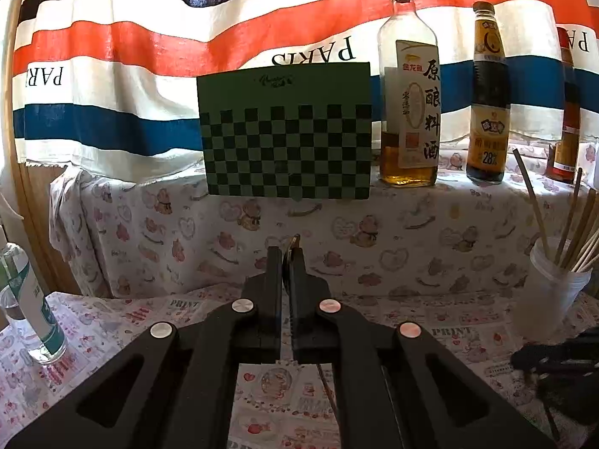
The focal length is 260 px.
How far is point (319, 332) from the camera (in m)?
0.071
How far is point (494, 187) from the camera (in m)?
0.242
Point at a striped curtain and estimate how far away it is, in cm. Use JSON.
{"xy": [197, 9], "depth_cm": 31.6}
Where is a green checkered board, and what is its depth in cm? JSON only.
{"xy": [286, 133], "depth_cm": 24.2}
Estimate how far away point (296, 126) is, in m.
0.238
